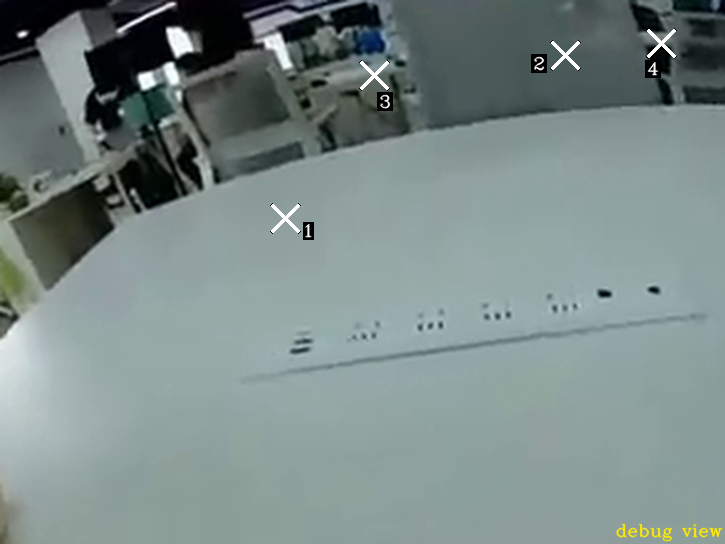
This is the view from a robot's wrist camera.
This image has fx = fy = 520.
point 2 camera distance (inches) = 32.6
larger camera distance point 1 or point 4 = point 4
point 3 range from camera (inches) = 95.4
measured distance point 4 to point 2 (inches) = 78.0
